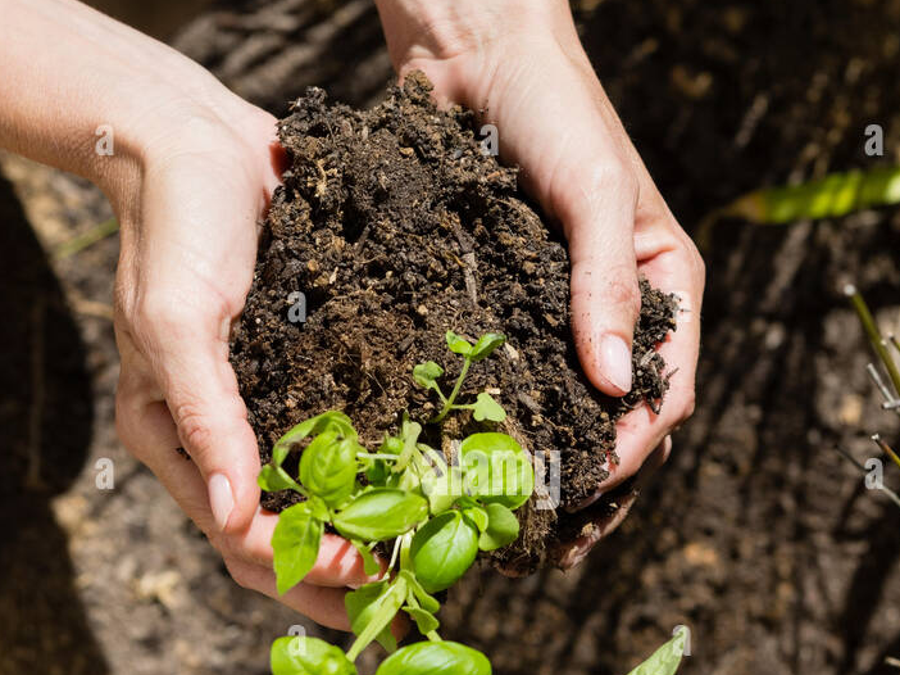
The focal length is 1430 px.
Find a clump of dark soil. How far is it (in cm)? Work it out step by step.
Position in the image: (422, 286)
Edge pixels: (278, 132), (605, 470)
Size in the image = √((605 − 278)² + (470 − 132)²) = 470 px
Physical size ≈ 12.5 cm
Depth = focal length × physical size / size in the image = 1430 × 12.5 / 470 = 38.0 cm
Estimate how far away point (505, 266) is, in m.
0.39
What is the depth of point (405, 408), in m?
0.36
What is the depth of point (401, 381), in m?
0.36
